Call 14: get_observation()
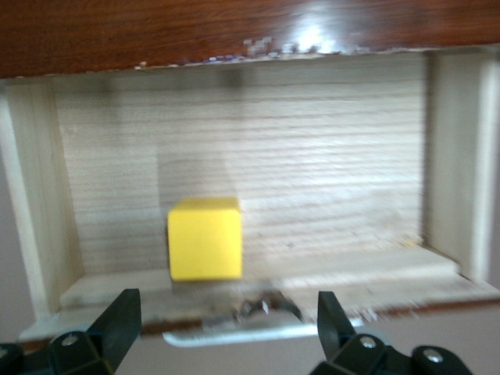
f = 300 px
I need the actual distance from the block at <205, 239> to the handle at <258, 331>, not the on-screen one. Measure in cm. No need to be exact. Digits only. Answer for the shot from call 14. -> 8
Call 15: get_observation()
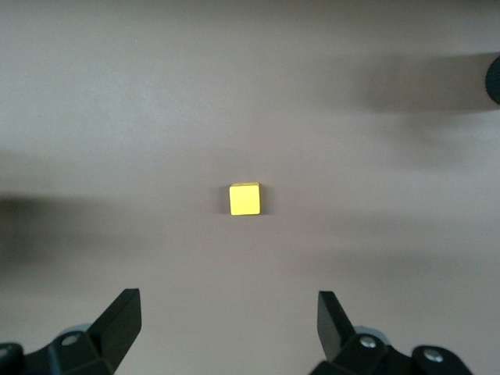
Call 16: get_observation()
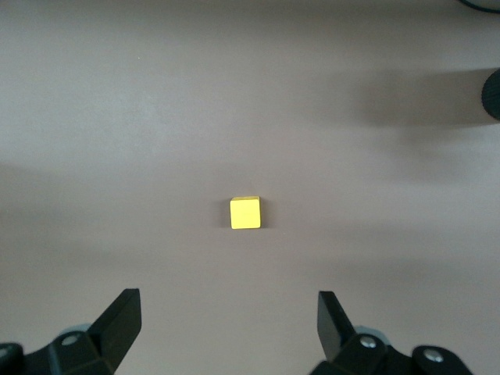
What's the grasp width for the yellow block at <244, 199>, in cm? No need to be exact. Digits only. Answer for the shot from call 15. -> 5
